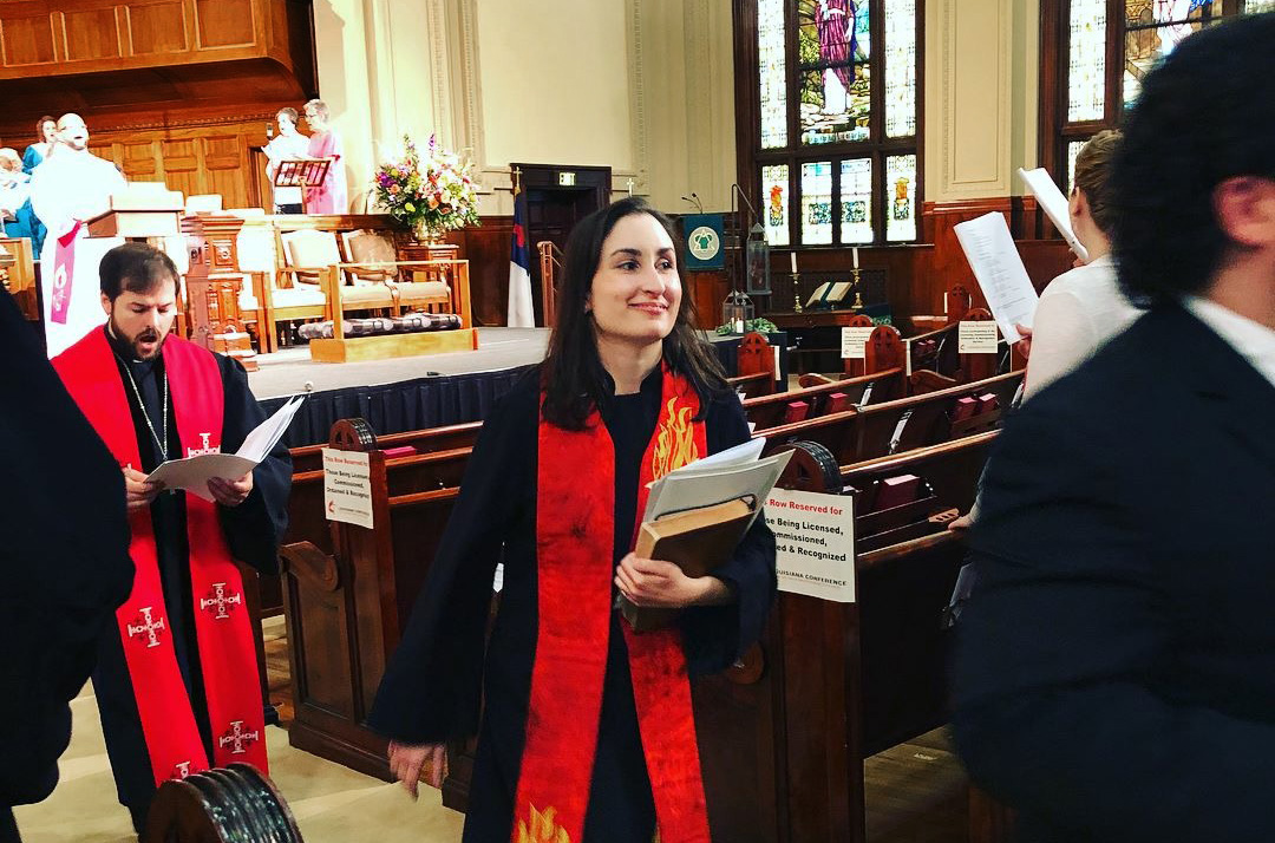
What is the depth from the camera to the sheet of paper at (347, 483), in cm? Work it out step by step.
Edges: (347, 450), (350, 524)
Real size parallel to the image plane ≈ 21.2 cm
Apparent size = √((350 - 347)² + (524 - 450)²) = 74 px
Focal length ≈ 1240 px
Distance = focal length · real size / apparent size = 1240 · 21.2 / 74 = 355.2 cm
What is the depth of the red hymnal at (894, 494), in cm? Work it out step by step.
Edges: (875, 496), (919, 487)
Real size parallel to the image plane ≈ 10.8 cm
Apparent size = √((919 - 875)² + (496 - 487)²) = 45 px
Distance = focal length · real size / apparent size = 1240 · 10.8 / 45 = 297.6 cm
